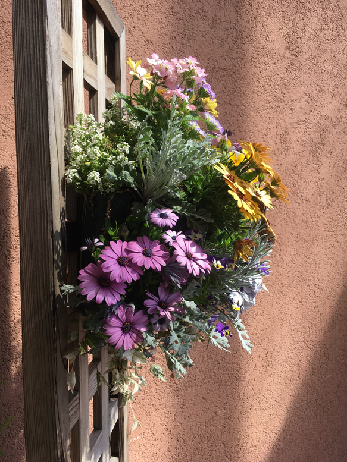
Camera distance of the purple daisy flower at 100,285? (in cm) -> About 62.9 cm
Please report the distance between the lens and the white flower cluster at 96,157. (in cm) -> About 67.7 cm
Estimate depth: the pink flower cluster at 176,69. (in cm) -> About 74.1 cm
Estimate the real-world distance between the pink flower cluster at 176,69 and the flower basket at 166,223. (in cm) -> About 24.8 cm
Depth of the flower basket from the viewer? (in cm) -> About 64.8 cm
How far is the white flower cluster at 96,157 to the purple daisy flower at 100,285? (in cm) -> About 17.5 cm
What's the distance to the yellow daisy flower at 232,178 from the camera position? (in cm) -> About 67.2 cm
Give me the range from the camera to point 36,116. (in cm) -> About 63.8 cm
